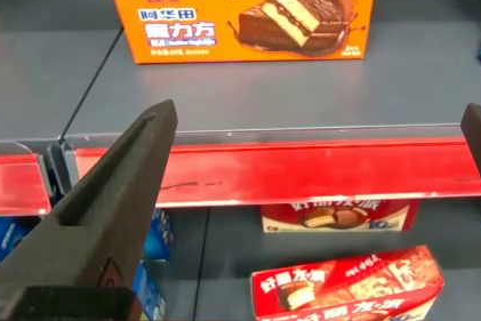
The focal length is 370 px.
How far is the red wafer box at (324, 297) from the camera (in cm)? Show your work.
Real span ≈ 24.8 cm
Edge pixels: (255, 309), (442, 279)
Span in pixels = √((442 − 255)² + (309 − 279)²) = 189 px
Distance = focal length × real span ÷ span in pixels = 370 × 24.8 ÷ 189 = 48.6 cm
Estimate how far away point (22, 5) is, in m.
0.356
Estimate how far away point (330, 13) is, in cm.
26.9
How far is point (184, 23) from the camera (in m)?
0.268
